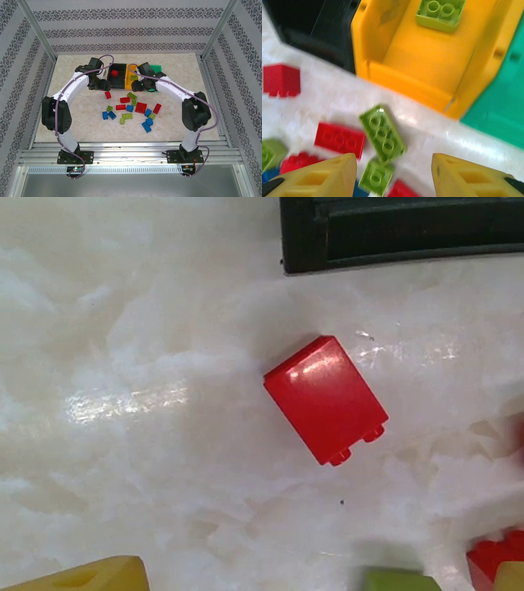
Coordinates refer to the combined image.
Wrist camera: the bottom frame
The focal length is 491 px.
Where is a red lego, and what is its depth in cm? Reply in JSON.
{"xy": [326, 400], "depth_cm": 18.2}
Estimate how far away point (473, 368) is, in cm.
22.0
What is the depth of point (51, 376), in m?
0.20
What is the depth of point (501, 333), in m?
0.22
